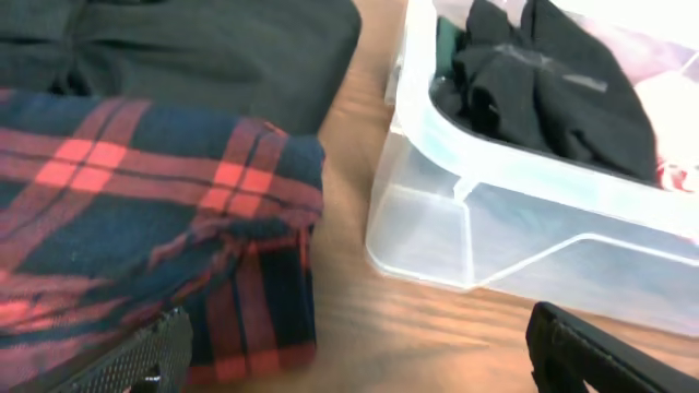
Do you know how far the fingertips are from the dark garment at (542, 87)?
20.6 cm
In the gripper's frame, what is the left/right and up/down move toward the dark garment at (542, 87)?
right 12.3 cm and up 3.6 cm
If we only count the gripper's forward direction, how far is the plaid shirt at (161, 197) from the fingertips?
8.5 cm
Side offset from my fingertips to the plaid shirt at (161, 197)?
left 9.3 cm
